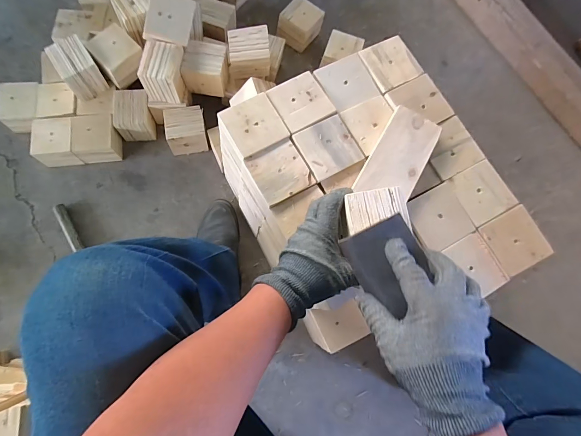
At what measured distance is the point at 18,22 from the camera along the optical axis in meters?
0.90

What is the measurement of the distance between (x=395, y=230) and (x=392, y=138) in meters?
0.23

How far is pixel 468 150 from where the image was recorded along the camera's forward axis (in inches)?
23.59

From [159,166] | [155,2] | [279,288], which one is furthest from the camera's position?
[159,166]

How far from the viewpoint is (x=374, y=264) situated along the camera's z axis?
375 millimetres

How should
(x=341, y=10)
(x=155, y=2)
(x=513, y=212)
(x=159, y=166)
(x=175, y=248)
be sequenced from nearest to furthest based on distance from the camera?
1. (x=175, y=248)
2. (x=513, y=212)
3. (x=155, y=2)
4. (x=159, y=166)
5. (x=341, y=10)

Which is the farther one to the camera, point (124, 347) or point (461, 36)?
point (461, 36)

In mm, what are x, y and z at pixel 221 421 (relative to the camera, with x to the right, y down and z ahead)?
(-59, 171, 272)

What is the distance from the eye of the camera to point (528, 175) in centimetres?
98.2

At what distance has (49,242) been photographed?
75.5 cm

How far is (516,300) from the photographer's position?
890 mm

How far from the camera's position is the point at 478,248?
564 millimetres

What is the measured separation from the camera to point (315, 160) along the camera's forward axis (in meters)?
0.55

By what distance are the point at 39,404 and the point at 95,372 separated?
0.06 m

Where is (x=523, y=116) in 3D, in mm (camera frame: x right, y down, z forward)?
(658, -289, 1008)

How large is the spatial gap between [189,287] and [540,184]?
1004mm

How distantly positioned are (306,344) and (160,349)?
531 mm

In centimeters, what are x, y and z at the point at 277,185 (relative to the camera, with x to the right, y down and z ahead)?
(-2.3, -5.2, 52.8)

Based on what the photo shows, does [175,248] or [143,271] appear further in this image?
[175,248]

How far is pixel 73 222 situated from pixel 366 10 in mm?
1030

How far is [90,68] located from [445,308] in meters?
0.82

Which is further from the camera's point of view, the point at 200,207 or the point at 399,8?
the point at 399,8

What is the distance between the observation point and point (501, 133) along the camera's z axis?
39.75 inches
